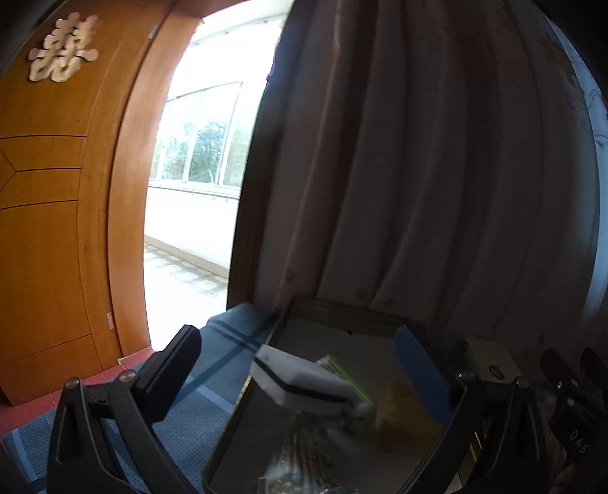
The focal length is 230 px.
Of the spot at (174, 282) and the spot at (152, 301), is the latter farther from the camera?
nope
Can you tell how far the spot at (180, 97) is from the camera?
approximately 2.03 metres
Estimate how far the spot at (141, 310) lies from the spot at (152, 301) in the physical scene.
approximately 0.38 metres
Using depth, how far is the spot at (174, 282) from the spot at (243, 282)?
approximately 1.62 metres
camera to the spot at (141, 310) distance pls
approximately 1.05 metres
The spot at (243, 282) — depth?
approximately 0.41 metres
Distance of the spot at (211, 218) from the lens?
approximately 1.96 metres
Let me know the depth of the spot at (171, 233).
approximately 2.25 metres
